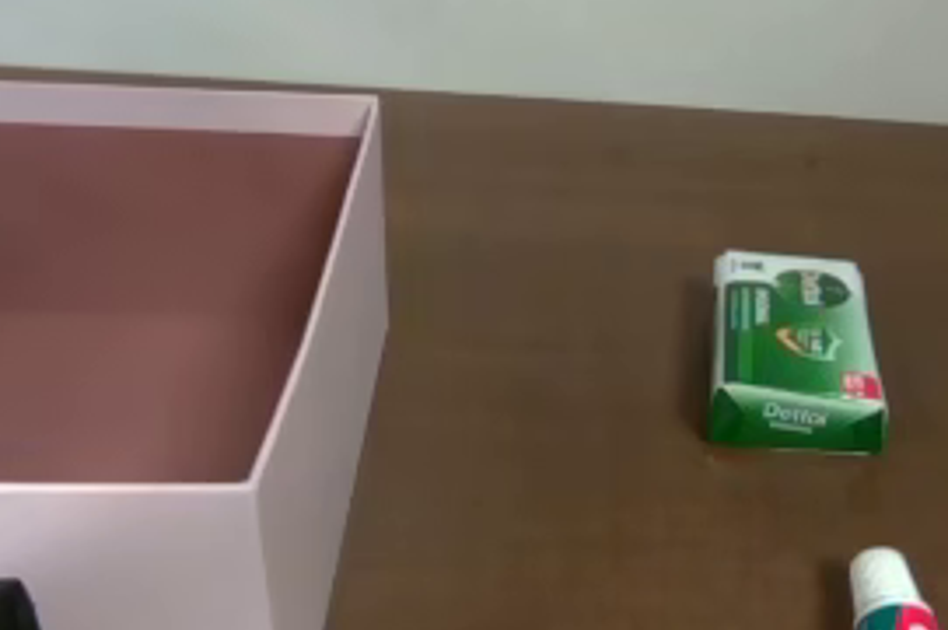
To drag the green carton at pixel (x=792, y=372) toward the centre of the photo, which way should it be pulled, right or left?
left

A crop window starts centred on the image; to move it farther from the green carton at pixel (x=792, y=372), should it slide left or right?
left

